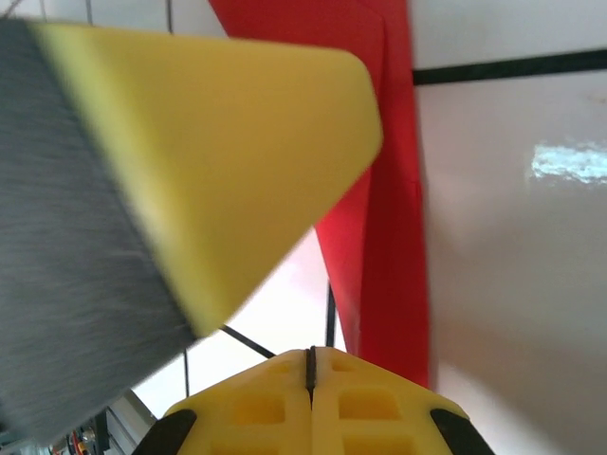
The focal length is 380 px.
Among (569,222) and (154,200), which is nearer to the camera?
(154,200)

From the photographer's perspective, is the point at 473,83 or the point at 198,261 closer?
the point at 198,261

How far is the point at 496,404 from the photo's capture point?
90 mm

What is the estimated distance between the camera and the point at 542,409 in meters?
0.083

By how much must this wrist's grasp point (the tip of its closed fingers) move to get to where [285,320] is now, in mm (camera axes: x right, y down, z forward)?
(-9, -1, 47)

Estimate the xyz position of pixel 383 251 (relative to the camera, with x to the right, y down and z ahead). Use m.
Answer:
(0.022, 0.006, 0.104)

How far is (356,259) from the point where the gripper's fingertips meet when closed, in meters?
0.035

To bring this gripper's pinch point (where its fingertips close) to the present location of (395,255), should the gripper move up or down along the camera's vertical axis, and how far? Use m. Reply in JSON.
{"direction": "up", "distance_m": 0.028}

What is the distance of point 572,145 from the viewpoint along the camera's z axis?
0.072 meters

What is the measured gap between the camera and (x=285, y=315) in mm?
140

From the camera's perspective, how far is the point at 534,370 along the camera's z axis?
83 mm

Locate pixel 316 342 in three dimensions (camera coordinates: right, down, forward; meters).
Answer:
(0.005, 0.039, 0.130)

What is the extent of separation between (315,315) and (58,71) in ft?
0.351

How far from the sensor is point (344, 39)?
103mm

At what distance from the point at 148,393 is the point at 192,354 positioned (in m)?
0.085

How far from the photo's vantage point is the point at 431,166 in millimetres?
93

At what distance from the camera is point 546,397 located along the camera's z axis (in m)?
0.082

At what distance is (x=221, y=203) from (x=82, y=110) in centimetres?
1.7

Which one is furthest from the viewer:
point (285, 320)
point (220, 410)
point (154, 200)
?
point (285, 320)

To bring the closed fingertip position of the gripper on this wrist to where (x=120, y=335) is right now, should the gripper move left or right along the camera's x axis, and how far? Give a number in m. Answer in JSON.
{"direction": "left", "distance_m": 0.024}

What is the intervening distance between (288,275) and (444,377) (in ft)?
0.200

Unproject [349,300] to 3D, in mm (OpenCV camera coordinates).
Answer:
(14, 21, 115)

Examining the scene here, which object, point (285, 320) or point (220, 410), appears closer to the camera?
point (220, 410)

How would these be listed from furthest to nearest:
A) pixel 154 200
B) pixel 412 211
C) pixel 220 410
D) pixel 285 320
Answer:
1. pixel 285 320
2. pixel 412 211
3. pixel 220 410
4. pixel 154 200

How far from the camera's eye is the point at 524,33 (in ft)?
0.246
